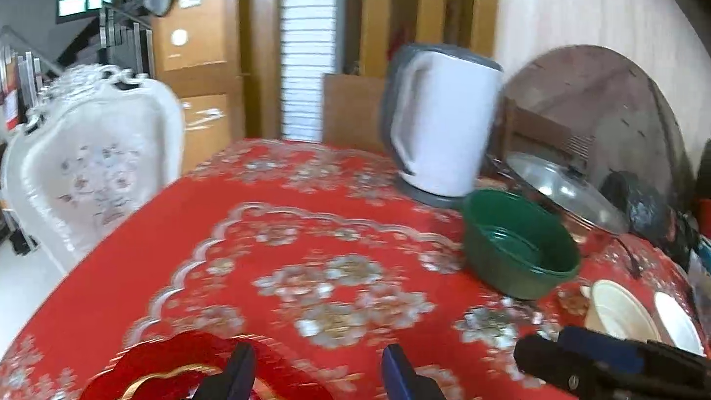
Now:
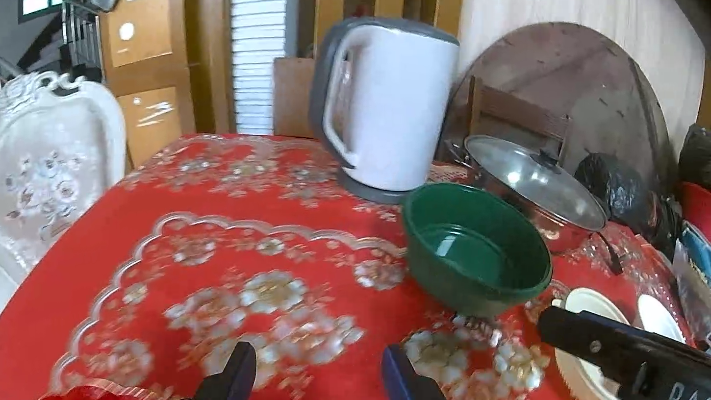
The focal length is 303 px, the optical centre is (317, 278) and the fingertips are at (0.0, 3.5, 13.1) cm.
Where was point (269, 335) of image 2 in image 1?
[355, 304]
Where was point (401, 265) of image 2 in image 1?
[458, 256]
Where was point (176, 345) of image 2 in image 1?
[268, 310]
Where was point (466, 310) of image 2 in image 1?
[513, 294]
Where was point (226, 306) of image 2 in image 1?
[314, 280]
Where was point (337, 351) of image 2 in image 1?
[413, 319]
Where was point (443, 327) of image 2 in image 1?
[496, 306]
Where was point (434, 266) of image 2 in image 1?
[491, 254]
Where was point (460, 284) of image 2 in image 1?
[512, 266]
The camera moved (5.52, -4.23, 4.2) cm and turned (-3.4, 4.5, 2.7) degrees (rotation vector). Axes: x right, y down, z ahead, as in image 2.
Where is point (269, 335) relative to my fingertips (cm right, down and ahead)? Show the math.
Match in image 1: (355, 304)
Lens distortion: small
Without the rotation = (355, 304) rotated by (3.4, -4.5, -2.7) degrees = (332, 285)
Parallax in x = 332 − 269 = 63 px
Pixels from centre = 332 − 317 = 15 px
Depth = (focal length × move right − pixels from centre × move ahead) / parallax = (303 × 5.52 − 15 × 4.2) / 63 = (1672.56 − 63) / 63 = 1609.56 / 63 = 25.5 cm
Right of the camera = (x − centre x) × depth / focal length = (269 − 317) × 25.5 / 303 = -4.0 cm
Down from the camera = (y − centre y) × depth / focal length = (335 − 278) × 25.5 / 303 = 4.8 cm
From the fingertips = (right, down, depth) − fingertips = (-4.0, 4.8, 25.5) − (0.0, 3.5, 13.1) = (-4.0, 1.3, 12.4) cm
Between the fingers? no
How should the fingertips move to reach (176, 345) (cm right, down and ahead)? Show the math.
Match in image 1: (268, 310)
Lens distortion: too large to triangulate
Depth ≈ 23.9 cm
Right of the camera ≈ -12.3 cm
Down from the camera ≈ 5.8 cm
From the fingertips = (right, down, depth) − fingertips = (-12.3, 5.8, 23.9) − (0.0, 3.5, 13.1) = (-12.3, 2.3, 10.8) cm
Between the fingers? no
